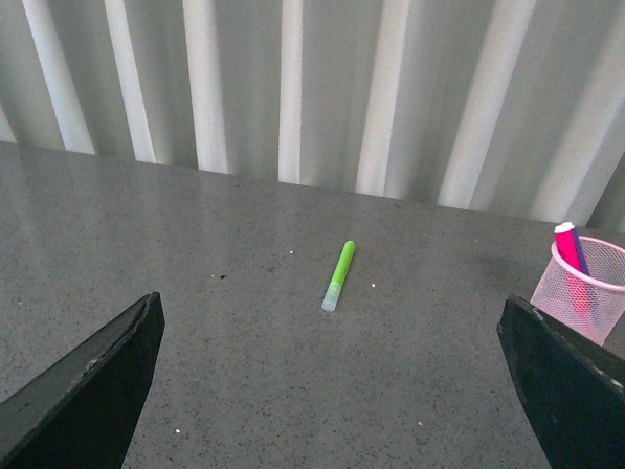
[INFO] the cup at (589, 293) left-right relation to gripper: right
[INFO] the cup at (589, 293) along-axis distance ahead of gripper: 24.4 cm
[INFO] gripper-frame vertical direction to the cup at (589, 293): down
